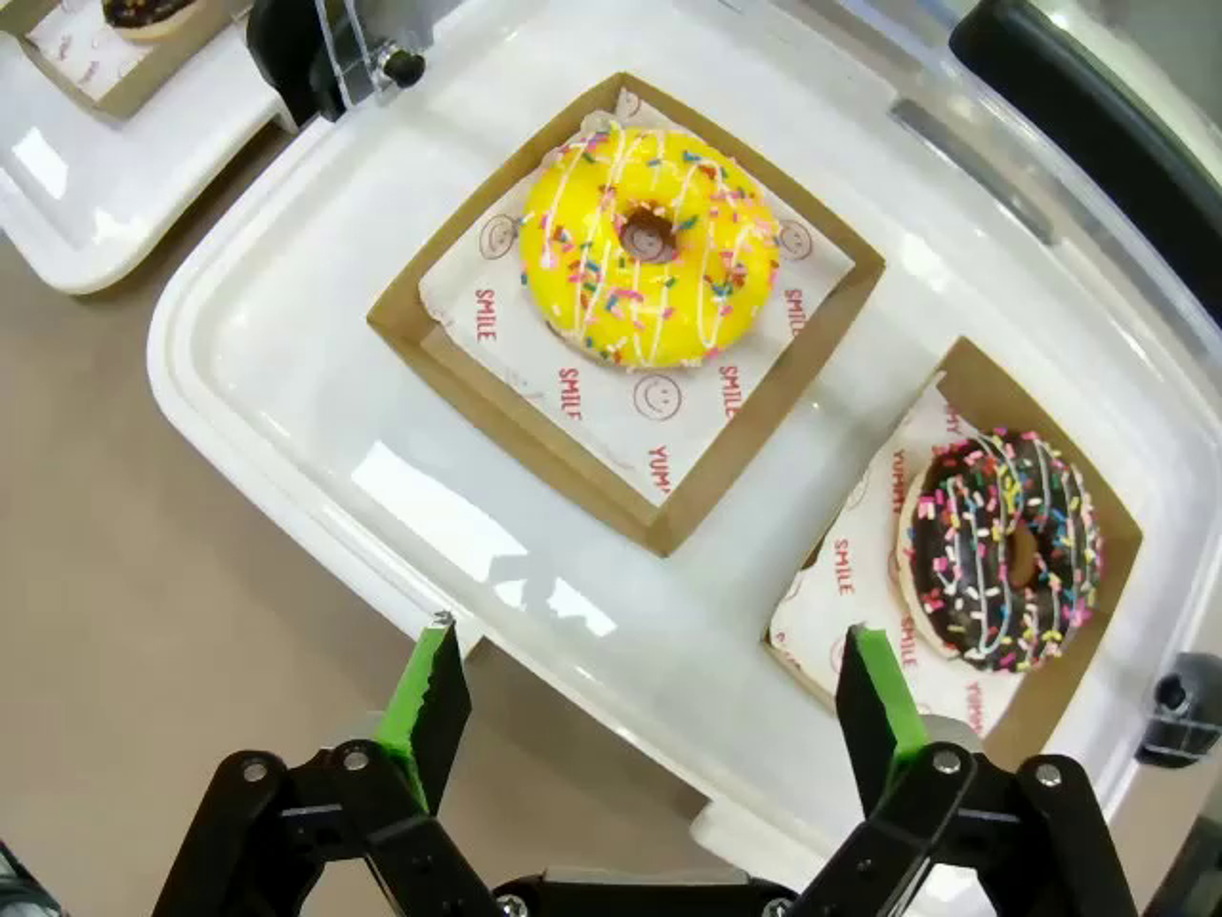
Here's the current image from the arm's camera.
The yellow donut at 655,190: how wide (cm)?
That'd be about 9.1cm.
For the log: distance between the chocolate donut at 995,486 and the yellow donut at 655,190 (cm)?
About 16.2cm apart.
Estimate the camera's range to the yellow donut at 655,190. I need it in cm.
The yellow donut at 655,190 sits about 23.3cm away.
i need the depth for the chocolate donut at 995,486
I need it in cm.
The depth is 22.5cm.
